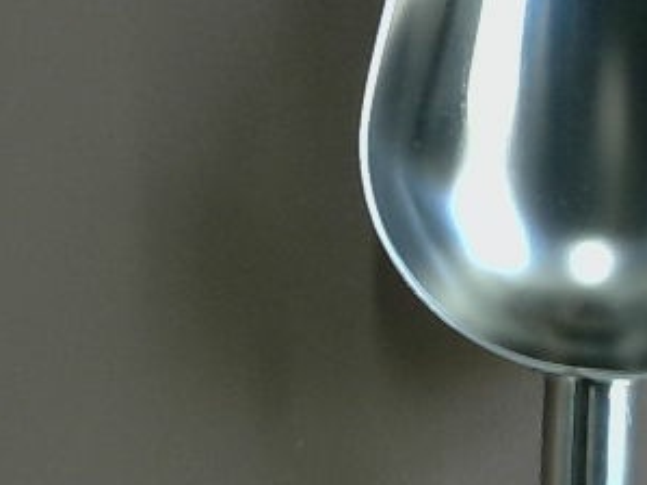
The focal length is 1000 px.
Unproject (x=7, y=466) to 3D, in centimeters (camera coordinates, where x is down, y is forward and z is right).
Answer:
(5.4, 25.0, -7.6)

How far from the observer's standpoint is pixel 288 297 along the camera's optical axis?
0.239 meters

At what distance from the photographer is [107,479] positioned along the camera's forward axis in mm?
246

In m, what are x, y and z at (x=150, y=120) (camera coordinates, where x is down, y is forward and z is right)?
(-0.029, 0.243, -0.041)

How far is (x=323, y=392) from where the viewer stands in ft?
0.781

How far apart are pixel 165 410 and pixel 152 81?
79mm

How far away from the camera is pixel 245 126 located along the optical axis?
24.0 centimetres

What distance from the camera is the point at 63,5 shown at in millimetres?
246

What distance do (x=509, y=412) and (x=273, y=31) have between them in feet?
0.346

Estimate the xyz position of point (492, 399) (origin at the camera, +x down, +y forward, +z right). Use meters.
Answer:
(0.037, 0.232, 0.039)

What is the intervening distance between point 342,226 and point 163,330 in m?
0.050

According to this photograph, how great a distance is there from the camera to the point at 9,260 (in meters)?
0.249

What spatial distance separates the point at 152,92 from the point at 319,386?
81mm

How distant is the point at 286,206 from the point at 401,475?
6.9cm

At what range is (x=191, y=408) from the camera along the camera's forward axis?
0.797ft

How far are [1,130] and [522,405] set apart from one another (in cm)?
14.1

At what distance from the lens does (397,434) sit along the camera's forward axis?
0.772ft

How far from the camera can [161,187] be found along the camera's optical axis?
0.797ft
